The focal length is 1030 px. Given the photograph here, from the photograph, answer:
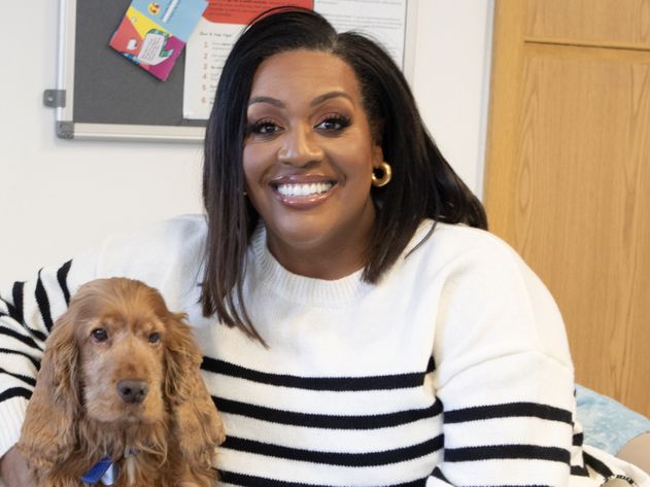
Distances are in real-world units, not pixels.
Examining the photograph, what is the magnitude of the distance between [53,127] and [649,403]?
205cm

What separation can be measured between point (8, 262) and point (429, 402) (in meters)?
1.51

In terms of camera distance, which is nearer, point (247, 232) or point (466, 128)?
point (247, 232)

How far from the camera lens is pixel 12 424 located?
1608mm

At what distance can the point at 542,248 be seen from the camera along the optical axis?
321 centimetres

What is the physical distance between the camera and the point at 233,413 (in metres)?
1.69

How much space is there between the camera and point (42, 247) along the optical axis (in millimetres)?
2744

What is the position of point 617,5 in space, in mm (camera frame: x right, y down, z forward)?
(885, -720, 3131)

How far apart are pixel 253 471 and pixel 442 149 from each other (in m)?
1.65

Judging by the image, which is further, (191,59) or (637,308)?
(637,308)

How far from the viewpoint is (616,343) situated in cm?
328

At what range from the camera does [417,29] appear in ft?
9.90

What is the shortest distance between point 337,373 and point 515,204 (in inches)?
65.5

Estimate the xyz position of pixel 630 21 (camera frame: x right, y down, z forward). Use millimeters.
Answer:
(931, -677, 3152)

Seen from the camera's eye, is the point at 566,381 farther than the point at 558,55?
No

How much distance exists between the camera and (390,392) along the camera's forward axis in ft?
5.26

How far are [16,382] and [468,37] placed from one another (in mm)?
1885

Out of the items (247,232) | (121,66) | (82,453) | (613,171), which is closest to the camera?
(82,453)

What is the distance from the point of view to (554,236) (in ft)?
10.5

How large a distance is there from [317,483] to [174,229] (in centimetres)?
53

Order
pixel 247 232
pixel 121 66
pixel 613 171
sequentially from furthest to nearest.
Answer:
1. pixel 613 171
2. pixel 121 66
3. pixel 247 232

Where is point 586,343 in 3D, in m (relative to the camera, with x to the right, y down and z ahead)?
(0.82, 0.31, 3.26)

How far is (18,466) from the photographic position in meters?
1.56
